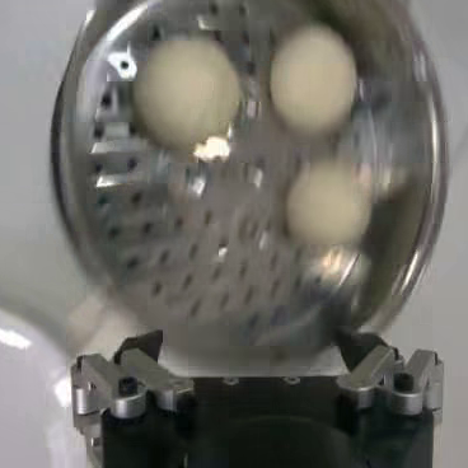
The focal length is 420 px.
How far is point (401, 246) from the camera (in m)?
0.35
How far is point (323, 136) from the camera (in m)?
0.36
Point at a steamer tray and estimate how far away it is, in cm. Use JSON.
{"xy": [205, 256], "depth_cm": 33.0}
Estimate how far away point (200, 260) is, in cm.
32.9
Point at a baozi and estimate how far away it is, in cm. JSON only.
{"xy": [187, 88], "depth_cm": 27.1}
